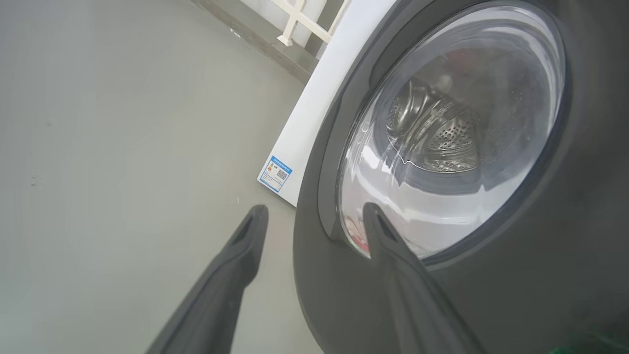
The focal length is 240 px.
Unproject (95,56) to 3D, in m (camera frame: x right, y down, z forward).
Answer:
(-0.660, -0.391, 0.671)

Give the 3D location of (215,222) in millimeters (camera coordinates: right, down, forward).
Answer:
(-260, 92, 616)

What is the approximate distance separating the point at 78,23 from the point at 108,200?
666mm

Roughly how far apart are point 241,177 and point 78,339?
49.3 cm

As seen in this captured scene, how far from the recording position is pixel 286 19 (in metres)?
1.230

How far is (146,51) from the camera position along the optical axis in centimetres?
78.9

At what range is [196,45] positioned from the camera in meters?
0.948

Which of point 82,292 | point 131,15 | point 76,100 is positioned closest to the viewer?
point 82,292

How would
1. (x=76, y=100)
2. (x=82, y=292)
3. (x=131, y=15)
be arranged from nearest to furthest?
(x=82, y=292)
(x=76, y=100)
(x=131, y=15)

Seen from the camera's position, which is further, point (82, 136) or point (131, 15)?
point (131, 15)

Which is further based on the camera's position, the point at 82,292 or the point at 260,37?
the point at 260,37

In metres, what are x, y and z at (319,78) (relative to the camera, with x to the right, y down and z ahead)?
(0.008, -0.229, 0.500)

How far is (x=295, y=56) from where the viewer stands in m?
1.208

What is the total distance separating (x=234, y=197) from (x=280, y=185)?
14.2cm

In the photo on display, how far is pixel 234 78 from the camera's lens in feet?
3.165

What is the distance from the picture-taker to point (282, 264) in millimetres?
657

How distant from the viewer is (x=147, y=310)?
449 mm

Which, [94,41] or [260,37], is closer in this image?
[94,41]

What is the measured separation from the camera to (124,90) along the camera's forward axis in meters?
0.666

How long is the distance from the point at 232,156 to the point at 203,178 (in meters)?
0.126

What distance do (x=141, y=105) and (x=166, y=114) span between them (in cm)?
6.8

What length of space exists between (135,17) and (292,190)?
900 millimetres

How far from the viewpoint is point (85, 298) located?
0.410 metres
